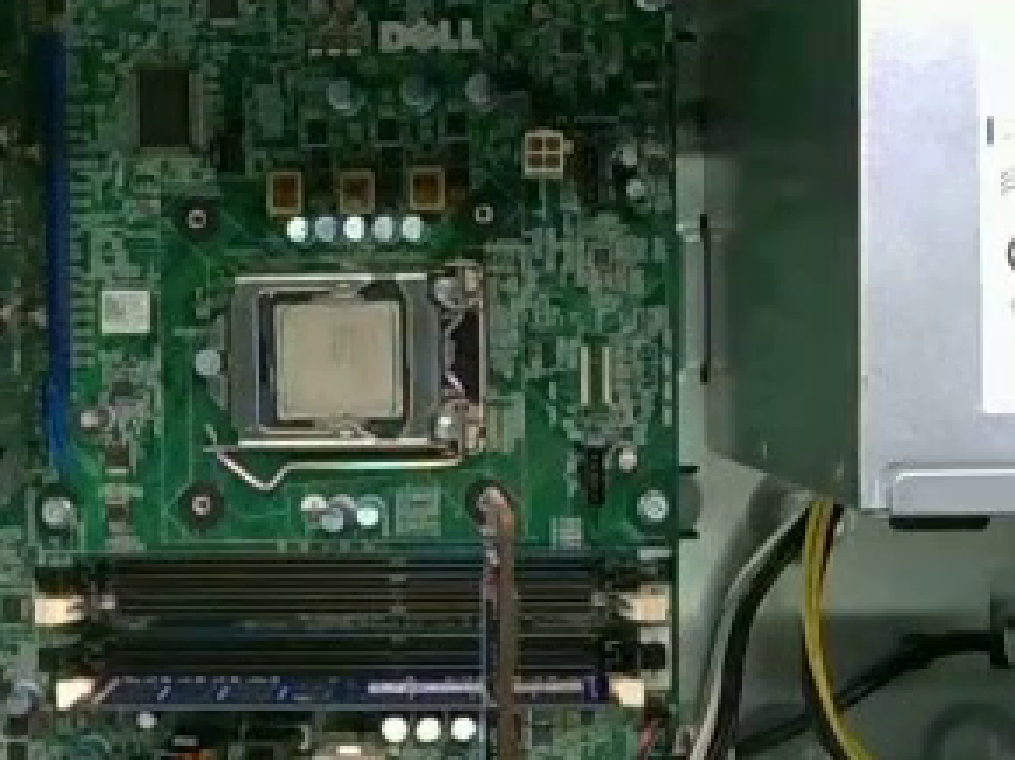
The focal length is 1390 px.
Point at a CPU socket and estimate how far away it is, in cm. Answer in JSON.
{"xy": [348, 362], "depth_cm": 35.8}
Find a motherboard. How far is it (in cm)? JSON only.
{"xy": [183, 271], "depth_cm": 36.5}
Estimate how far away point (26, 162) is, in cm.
33.5
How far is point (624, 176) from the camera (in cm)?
35.8
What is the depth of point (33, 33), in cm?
34.4
